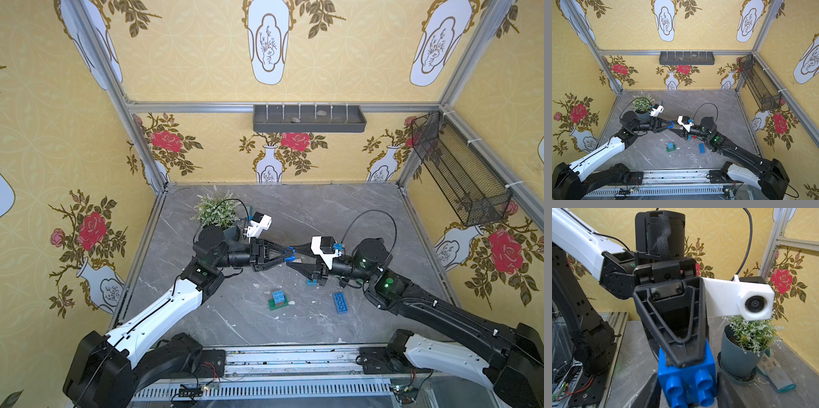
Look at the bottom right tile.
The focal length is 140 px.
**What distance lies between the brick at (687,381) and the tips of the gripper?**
0.6 inches

